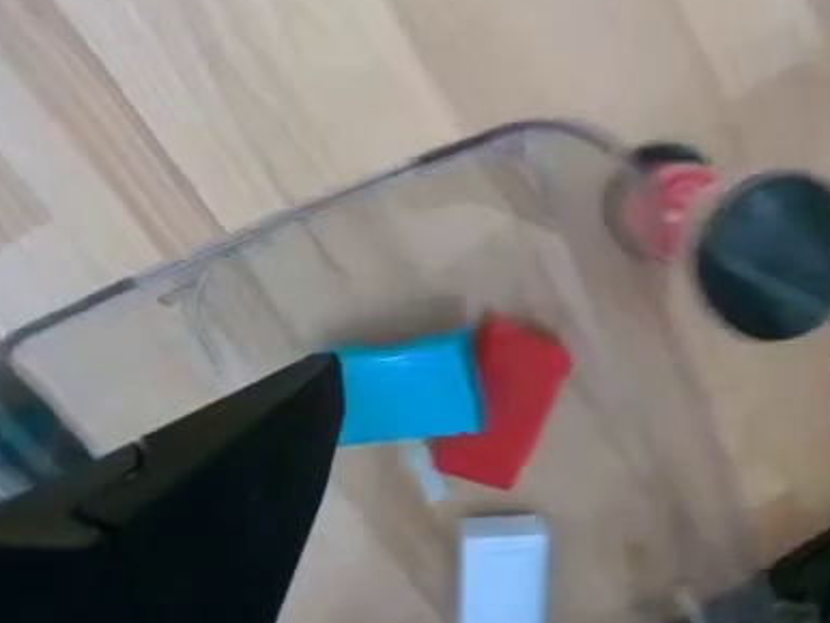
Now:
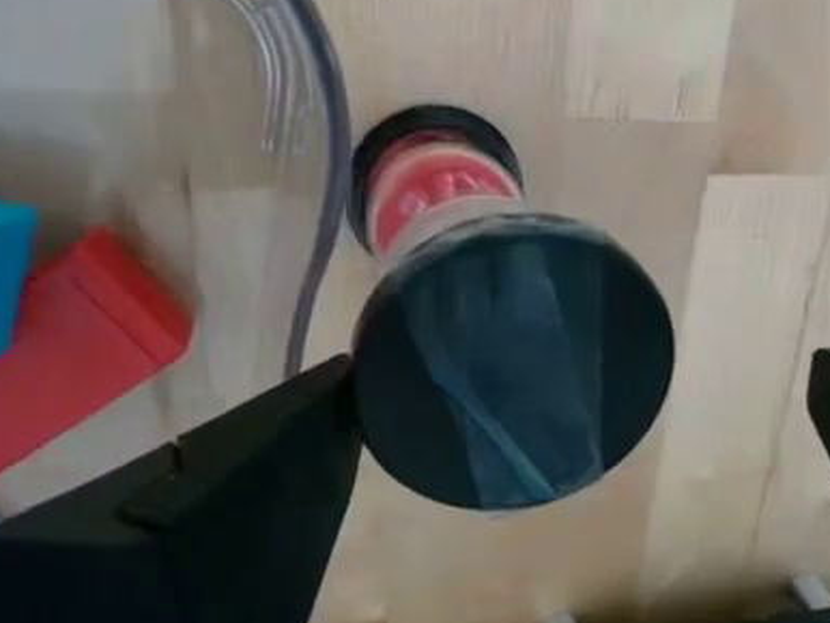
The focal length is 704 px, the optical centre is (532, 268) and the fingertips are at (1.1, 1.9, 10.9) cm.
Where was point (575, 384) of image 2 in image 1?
[813, 250]
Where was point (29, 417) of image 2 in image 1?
[520, 434]
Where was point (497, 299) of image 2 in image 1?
[749, 227]
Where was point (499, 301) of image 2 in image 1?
[751, 228]
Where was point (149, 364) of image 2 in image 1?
[565, 372]
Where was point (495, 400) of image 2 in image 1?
[779, 272]
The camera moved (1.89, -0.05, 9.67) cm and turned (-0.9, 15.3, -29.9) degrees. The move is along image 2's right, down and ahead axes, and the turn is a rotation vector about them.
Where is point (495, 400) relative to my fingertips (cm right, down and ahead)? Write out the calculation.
In image 1: (779, 272)
Lens distortion: small
Without the rotation = (779, 272) rotated by (0.9, -15.3, 29.9) degrees = (560, 331)
Disparity in y = 331 - 400 = -69 px
Pixels from centre = 331 - 268 = 63 px
Depth = (focal length × move down - pixels from centre × move ahead) / disparity = (704 × (-0.05) - 63 × 9.67) / (-69) = (-35.2 - 609.21) / (-69) = -644.41 / (-69) = 9.3 cm
Right of the camera = (x - centre x) × depth / focal length = (495 - 532) × 9.3 / 704 = -0.5 cm
Down from the camera = (y - centre y) × depth / focal length = (400 - 268) × 9.3 / 704 = 1.7 cm
From the fingertips = (right, down, depth) - fingertips = (-0.5, 1.7, 9.3) - (1.1, 1.9, 10.9) = (-1.6, -0.2, -1.6) cm
Would the fingertips close on that exact spot? yes
